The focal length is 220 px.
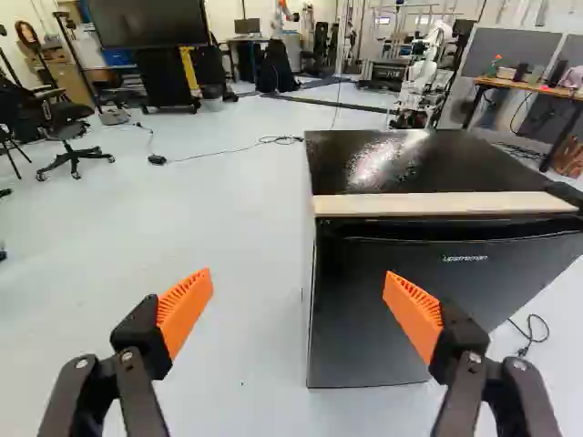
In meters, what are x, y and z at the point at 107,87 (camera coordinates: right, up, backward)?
(-3.825, 2.797, -4.208)

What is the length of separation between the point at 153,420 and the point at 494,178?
1.868 ft

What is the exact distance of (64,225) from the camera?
4.960 ft

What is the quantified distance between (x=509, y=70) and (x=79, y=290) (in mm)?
4100

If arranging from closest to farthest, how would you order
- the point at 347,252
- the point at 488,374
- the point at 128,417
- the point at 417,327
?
the point at 128,417 → the point at 488,374 → the point at 417,327 → the point at 347,252

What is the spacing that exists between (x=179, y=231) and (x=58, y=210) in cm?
108.6

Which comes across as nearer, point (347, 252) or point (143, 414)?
point (143, 414)

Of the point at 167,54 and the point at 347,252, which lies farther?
the point at 167,54

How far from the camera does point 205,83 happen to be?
3.778 metres

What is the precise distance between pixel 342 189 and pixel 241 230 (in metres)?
1.196

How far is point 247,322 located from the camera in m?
0.996

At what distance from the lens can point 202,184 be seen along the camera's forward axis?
195.5 centimetres

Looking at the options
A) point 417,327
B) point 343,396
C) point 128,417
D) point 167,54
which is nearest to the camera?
point 128,417

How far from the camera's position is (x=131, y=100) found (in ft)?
13.580

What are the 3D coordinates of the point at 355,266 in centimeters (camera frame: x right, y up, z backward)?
(9.0, -6.2, -35.4)

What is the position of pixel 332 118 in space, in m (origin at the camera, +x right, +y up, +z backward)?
(0.552, 1.844, -3.659)

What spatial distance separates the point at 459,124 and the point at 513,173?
328.5cm

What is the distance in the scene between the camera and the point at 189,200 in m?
1.751

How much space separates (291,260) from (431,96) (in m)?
2.527

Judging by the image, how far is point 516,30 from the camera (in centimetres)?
211.2

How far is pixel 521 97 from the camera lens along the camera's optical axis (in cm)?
244.6

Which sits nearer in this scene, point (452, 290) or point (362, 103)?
point (452, 290)

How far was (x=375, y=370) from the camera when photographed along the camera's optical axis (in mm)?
698
